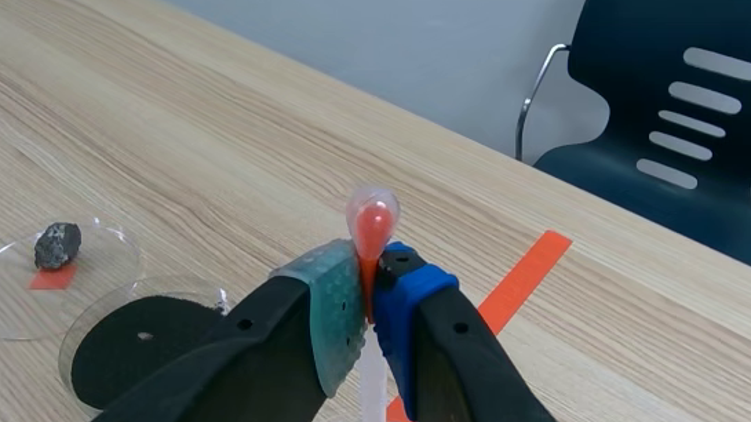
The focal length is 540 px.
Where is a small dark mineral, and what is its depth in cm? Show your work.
Pixel: (58, 244)
Edge pixels: (57, 222), (57, 268)
Size in the image = 268 - 222 = 46 px
Real size ≈ 2.7 cm
Depth = focal length * real size / size in the image = 540 * 2.7 / 46 = 31.7 cm
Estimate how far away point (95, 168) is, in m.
0.39
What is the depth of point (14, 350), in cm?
27.7
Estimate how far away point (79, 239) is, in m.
0.32
